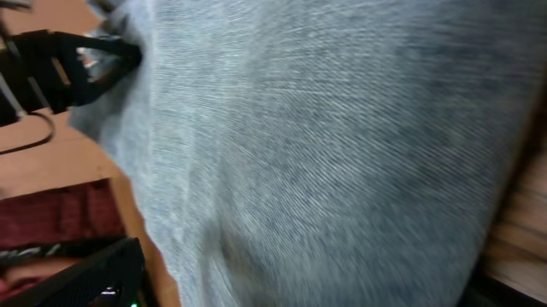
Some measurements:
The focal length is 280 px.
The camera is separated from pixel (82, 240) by 134.9cm.
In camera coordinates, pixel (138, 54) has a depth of 30.1cm.
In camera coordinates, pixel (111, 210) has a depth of 135.2cm.
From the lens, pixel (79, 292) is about 6.6cm away.
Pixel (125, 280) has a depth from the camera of 8.5cm.
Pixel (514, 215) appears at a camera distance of 7.4cm.
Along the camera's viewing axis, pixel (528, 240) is 7.2cm out.
